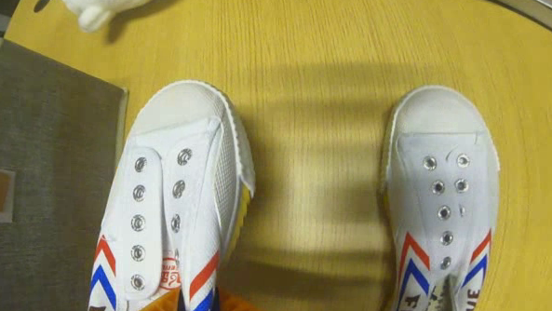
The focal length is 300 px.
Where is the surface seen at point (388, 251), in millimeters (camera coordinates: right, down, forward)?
(96, 85, 226)

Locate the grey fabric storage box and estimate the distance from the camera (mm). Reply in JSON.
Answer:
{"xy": [40, 186], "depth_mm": 182}

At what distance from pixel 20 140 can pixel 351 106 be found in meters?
0.265

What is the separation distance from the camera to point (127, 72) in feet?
1.033

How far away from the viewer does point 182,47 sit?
302mm

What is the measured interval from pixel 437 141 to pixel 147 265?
194 mm

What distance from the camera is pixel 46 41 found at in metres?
0.384

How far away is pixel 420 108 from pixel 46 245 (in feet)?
1.002

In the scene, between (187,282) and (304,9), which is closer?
(187,282)

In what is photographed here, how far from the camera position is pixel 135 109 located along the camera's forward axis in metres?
0.300

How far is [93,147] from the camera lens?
0.250 meters

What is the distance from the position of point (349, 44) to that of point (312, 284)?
0.241m

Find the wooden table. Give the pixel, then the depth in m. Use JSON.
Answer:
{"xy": [319, 38], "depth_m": 0.269}

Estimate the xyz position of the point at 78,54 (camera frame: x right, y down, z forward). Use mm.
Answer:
(-270, -174, 348)

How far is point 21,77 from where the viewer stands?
16.6cm

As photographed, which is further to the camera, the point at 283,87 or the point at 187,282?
the point at 283,87

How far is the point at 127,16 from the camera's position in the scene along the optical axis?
13.15 inches

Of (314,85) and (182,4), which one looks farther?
(182,4)

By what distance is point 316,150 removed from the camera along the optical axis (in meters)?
0.252
